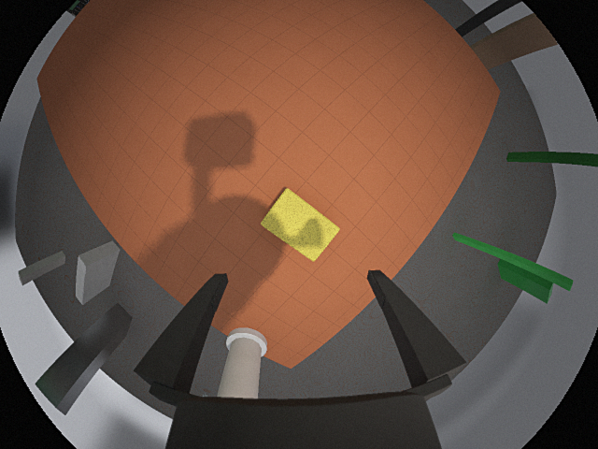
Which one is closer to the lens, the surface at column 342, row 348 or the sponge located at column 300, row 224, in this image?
The sponge located at column 300, row 224
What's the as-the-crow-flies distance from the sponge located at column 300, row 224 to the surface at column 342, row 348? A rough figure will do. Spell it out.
One hundred seventy-two centimetres
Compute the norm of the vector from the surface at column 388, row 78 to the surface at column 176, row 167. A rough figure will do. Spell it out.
Forty-four centimetres
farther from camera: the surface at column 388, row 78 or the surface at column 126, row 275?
The surface at column 126, row 275
